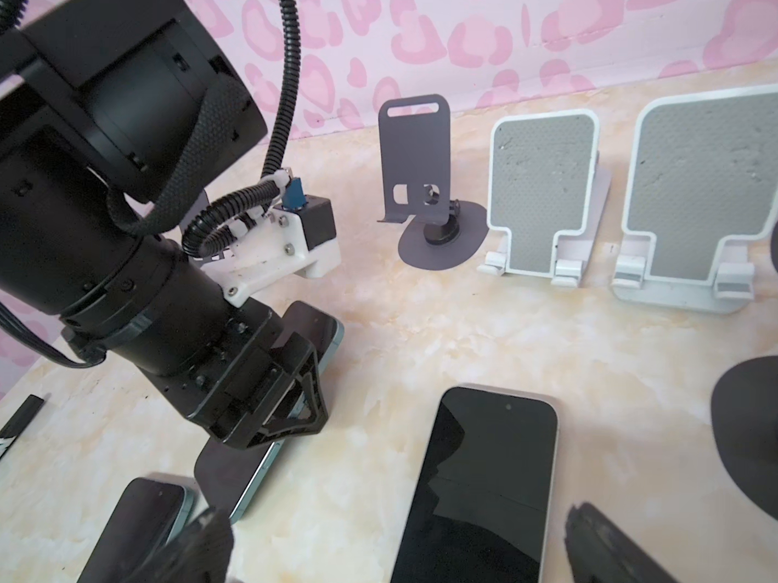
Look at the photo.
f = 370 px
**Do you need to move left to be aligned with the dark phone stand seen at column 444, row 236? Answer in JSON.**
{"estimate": false}

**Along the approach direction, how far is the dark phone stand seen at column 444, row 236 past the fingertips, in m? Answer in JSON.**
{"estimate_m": 0.259}

